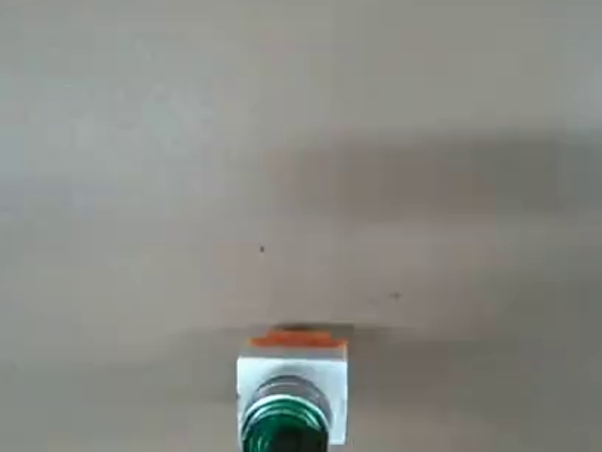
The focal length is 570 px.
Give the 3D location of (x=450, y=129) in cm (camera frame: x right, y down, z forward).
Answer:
(5.5, -3.5, 21.2)

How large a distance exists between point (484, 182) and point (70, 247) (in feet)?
0.527

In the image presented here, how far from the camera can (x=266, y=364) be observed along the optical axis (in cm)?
18.4

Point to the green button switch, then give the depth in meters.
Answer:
[289, 406], 0.167 meters

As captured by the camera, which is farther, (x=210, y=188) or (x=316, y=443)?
(x=210, y=188)

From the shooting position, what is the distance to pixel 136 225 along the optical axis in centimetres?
22.4

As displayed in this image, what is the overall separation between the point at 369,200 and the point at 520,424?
11.1 centimetres

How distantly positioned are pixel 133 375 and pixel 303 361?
0.085 meters

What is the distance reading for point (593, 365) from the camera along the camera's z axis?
21.9cm

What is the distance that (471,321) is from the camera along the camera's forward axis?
0.220 metres

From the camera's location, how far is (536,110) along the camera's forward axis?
0.687 feet

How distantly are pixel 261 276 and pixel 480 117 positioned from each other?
0.101 meters

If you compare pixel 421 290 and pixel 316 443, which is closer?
pixel 316 443

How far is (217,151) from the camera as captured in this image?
218 millimetres

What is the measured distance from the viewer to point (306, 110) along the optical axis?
21.5 centimetres

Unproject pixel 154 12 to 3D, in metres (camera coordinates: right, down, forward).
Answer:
(-0.052, -0.076, 0.214)

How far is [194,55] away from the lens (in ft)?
0.705

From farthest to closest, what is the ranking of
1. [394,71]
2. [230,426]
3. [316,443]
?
1. [230,426]
2. [394,71]
3. [316,443]
